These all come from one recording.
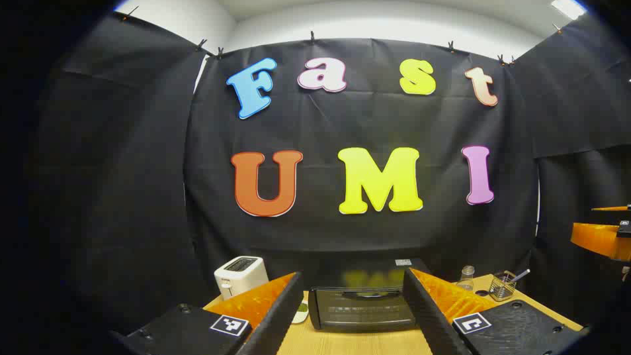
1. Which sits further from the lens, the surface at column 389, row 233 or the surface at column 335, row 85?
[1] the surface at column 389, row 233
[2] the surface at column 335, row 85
[2] the surface at column 335, row 85
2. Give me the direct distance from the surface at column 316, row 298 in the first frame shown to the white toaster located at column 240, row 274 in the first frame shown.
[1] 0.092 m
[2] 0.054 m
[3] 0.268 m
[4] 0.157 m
[3] 0.268 m
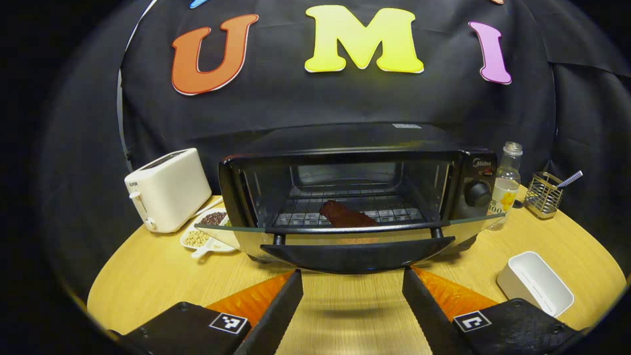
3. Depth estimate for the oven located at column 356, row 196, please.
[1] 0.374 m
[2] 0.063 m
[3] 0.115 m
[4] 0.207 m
[1] 0.374 m
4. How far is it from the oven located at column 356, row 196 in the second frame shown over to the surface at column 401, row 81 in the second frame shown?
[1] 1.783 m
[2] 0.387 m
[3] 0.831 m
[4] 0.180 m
[2] 0.387 m
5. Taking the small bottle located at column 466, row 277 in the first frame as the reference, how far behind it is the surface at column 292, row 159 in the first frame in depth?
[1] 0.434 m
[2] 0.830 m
[1] 0.434 m
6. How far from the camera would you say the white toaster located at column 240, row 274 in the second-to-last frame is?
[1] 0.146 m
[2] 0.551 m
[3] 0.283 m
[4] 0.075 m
[2] 0.551 m
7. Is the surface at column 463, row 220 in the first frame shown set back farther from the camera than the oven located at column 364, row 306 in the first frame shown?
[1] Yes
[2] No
[1] Yes
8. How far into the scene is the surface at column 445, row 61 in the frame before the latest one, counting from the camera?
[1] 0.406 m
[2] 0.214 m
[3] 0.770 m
[3] 0.770 m
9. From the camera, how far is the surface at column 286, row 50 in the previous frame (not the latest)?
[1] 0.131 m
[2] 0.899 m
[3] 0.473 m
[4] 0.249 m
[2] 0.899 m
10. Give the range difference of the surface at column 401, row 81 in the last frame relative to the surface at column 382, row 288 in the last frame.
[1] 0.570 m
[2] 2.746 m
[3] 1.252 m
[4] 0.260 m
[4] 0.260 m
